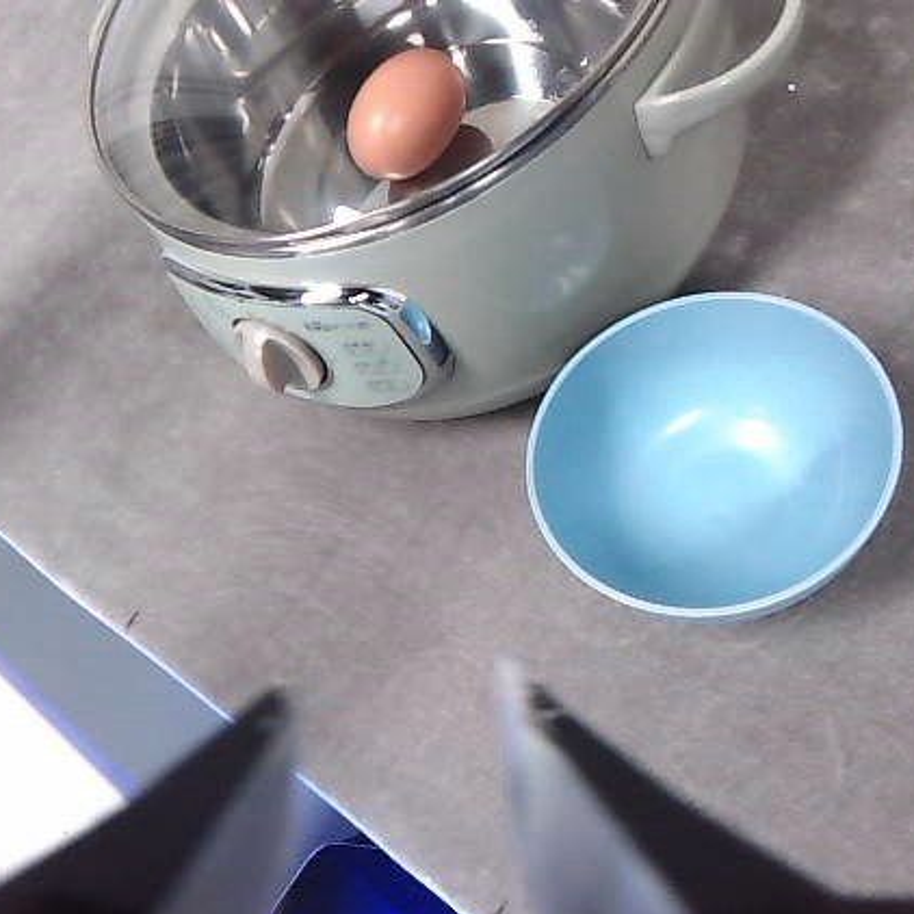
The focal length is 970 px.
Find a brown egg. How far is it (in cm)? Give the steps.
Pixel: (412, 102)
Opposite edges: (356, 164), (453, 67)
Apparent size = sqrt((453 - 356)**2 + (164 - 67)**2) = 137 px
True size ~ 5.7 cm
Depth = focal length * true size / apparent size = 970 * 5.7 / 137 = 40.4 cm
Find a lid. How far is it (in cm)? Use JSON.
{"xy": [219, 96], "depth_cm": 43.9}
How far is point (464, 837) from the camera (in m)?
0.367
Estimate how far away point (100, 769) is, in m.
0.447
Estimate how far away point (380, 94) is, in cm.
41.1
